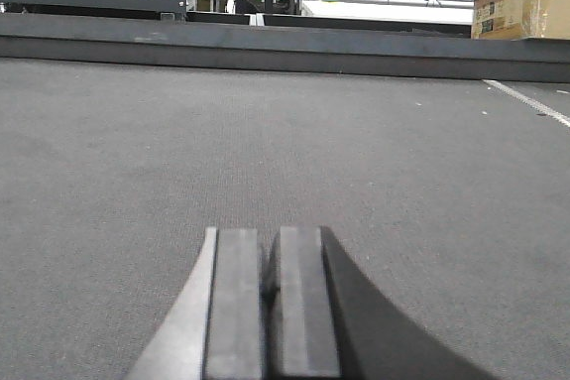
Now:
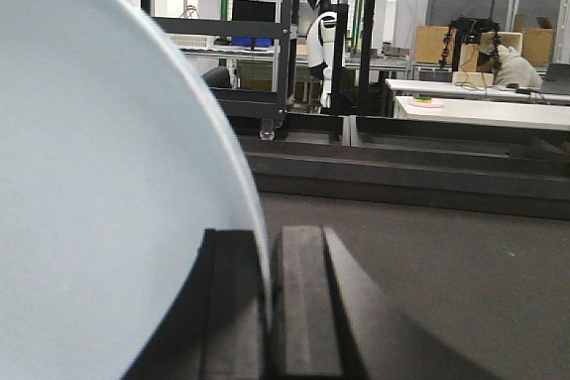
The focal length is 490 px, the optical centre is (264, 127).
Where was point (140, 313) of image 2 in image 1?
out of view
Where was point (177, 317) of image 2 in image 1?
on the gripper
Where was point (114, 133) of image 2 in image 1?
out of view
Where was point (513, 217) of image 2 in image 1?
[418, 79]
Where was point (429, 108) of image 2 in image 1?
[335, 9]
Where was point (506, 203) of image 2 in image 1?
[411, 66]
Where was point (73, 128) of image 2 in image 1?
out of view
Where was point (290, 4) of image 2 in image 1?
out of view
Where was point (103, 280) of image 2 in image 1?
out of view
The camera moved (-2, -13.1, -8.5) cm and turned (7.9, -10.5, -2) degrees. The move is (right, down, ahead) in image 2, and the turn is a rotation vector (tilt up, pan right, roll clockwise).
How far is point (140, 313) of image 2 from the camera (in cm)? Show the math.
Match in image 1: out of view, so can't triangulate
Depth ≈ 14.2 cm
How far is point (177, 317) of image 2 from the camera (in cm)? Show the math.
Match in image 1: it moves with the camera, so can't triangulate
Depth ≈ 8.0 cm
